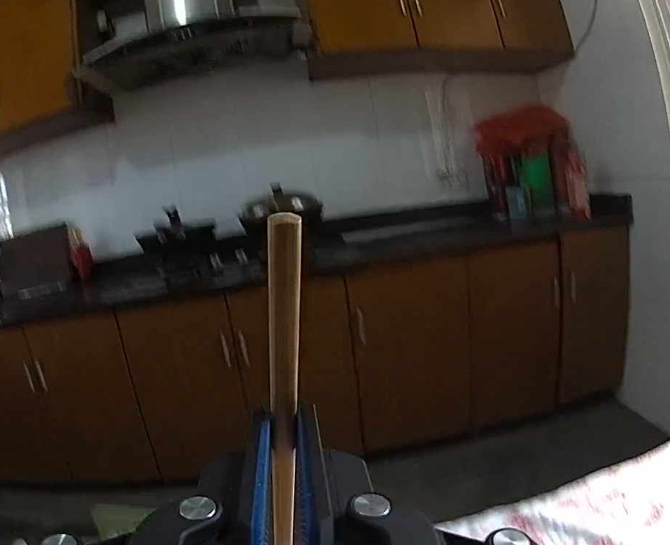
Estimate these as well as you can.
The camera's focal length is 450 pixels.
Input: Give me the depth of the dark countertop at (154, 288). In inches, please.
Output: 56 inches
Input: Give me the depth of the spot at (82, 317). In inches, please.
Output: 52 inches
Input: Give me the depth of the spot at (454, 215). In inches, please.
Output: 78 inches
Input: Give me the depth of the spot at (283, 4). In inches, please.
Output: 70 inches
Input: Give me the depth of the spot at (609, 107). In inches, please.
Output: 59 inches
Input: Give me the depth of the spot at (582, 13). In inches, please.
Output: 57 inches
